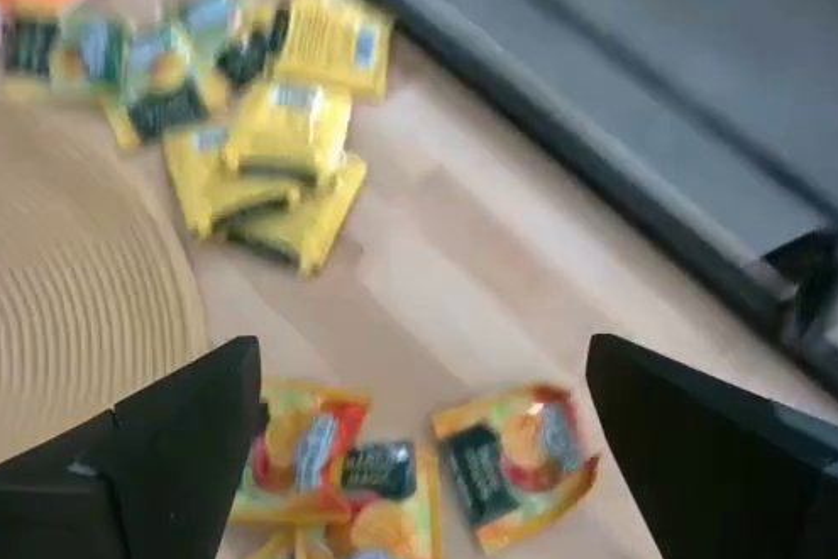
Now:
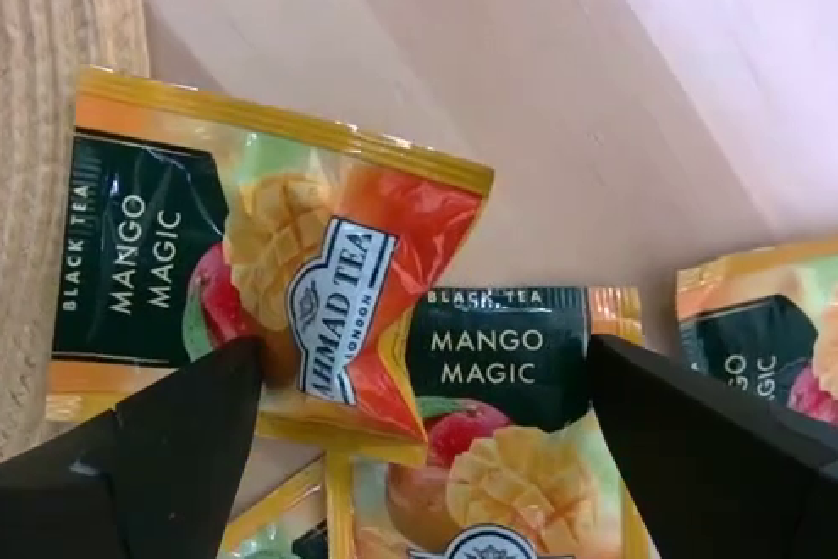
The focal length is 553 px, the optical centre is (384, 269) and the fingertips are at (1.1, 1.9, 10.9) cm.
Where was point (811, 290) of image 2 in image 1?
[494, 417]
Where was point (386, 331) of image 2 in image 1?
[334, 460]
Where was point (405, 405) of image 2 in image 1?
[339, 492]
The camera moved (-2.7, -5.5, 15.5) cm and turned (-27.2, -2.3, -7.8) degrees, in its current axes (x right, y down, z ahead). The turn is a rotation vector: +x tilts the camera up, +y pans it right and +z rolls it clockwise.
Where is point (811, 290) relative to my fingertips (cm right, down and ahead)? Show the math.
Match in image 1: (494, 417)
Lens distortion: small
Without the rotation = (494, 417) rotated by (27.2, 2.3, 7.8) degrees = (512, 165)
Disparity in x = 512 - 811 = -299 px
Pixels from centre = 512 - 384 = 128 px
Depth = (focal length * move right - pixels from centre * move ahead) / disparity = (553 * (-2.7) - 128 * 15.5) / (-299) = (-1493.1 - 1984) / (-299) = -3477.1 / (-299) = 11.6 cm
Right of the camera = (x - centre x) * depth / focal length = (811 - 384) * 11.6 / 553 = 9.0 cm
Down from the camera = (y - centre y) * depth / focal length = (290 - 269) * 11.6 / 553 = 0.4 cm
Offset = (right, down, depth) - fingertips = (9.0, 0.4, 11.6) - (1.1, 1.9, 10.9) = (7.9, -1.5, 0.7) cm
Would closing now pinch that exact spot? no
